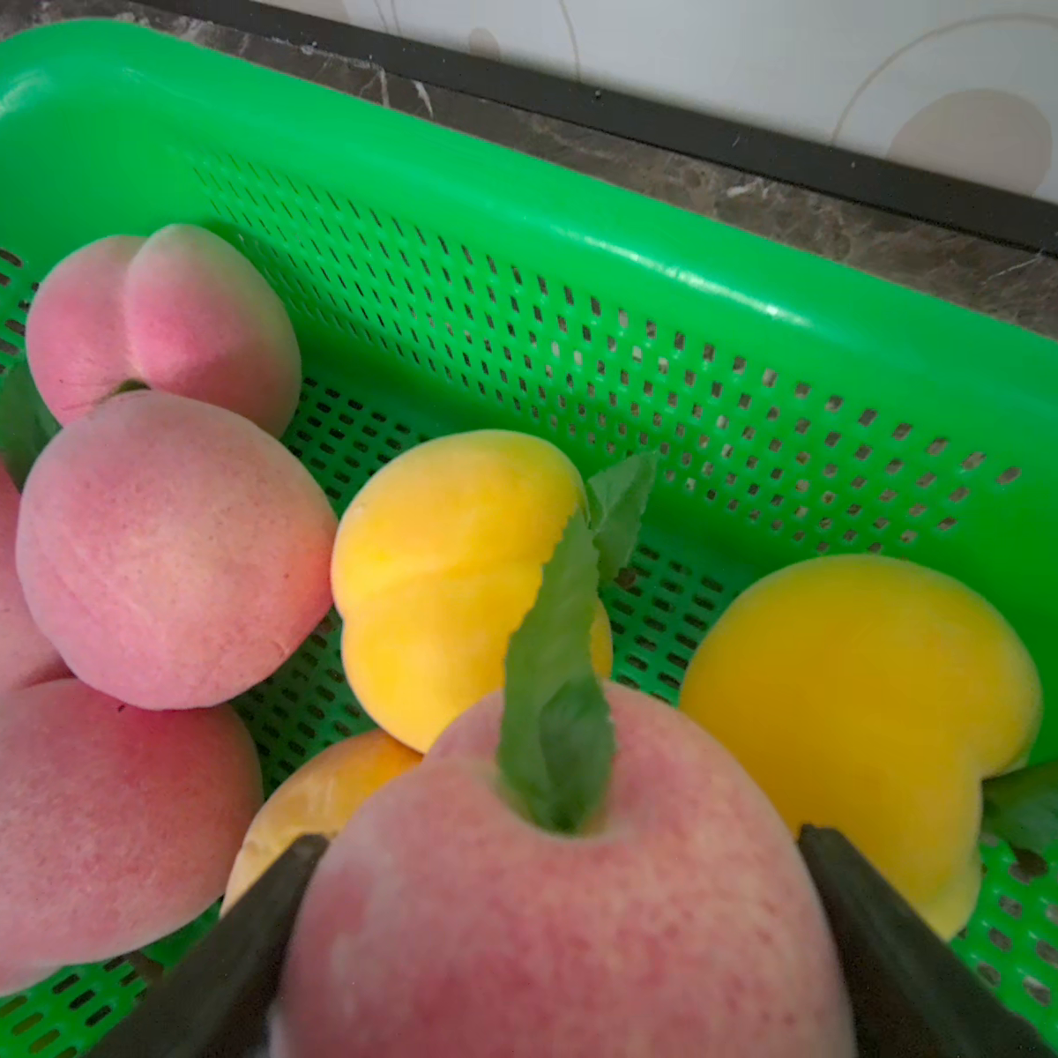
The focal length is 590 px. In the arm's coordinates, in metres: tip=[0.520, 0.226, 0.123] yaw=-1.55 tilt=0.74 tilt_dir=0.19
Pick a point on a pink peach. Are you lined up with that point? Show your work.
Pink peach: at (549, 942)
Going straight down, the gripper lands at: (570, 862)
Offset right in the picture ≈ 0.004 m
Offset up in the picture ≈ 0.002 m
Picture right, in the arm's axes = (cos(yaw), sin(yaw)) = (cos(-1.55), sin(-1.55)) = (0.021, -1.000)
Picture up, in the arm's axes = (-sin(yaw), cos(yaw)) = (1.000, 0.021)
Move = offset right * picture right + offset up * picture up = 0.004 * (0.021, -1.000) + 0.002 * (1.000, 0.021) = (0.002, -0.004) m
Goal = tip + move = (0.520, 0.226) + (0.002, -0.004) = (0.522, 0.222) m
Length of the move = sqrt(0.002^2 + (-0.004)^2) = 0.004 m
Lined up (within 0.02 m)? 0.004 < 0.02, so yes
